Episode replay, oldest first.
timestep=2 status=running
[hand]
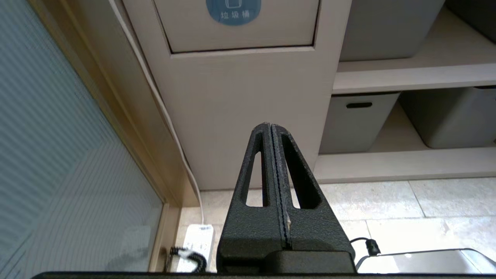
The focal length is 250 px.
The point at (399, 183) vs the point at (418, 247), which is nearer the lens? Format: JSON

{"result": "point at (418, 247)"}

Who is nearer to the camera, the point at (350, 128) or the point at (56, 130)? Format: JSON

{"result": "point at (56, 130)"}

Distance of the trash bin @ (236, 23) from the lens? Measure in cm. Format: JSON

{"result_cm": 47.3}

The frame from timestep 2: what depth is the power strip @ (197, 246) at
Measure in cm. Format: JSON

{"result_cm": 78.4}

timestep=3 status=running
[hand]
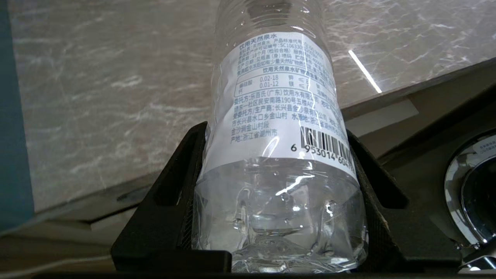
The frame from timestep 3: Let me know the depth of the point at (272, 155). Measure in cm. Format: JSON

{"result_cm": 8.1}

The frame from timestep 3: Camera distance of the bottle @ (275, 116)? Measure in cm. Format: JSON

{"result_cm": 8.8}

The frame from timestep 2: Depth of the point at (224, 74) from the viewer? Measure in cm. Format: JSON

{"result_cm": 54.9}

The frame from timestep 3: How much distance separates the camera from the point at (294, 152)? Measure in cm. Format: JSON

{"result_cm": 8.2}

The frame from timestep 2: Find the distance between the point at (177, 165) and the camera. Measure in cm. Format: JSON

{"result_cm": 76.5}

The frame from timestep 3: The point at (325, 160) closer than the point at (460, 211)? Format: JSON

{"result": true}

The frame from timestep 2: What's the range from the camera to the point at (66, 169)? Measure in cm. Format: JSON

{"result_cm": 42.5}

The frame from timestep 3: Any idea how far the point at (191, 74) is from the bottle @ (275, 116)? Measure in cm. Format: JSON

{"result_cm": 29.2}

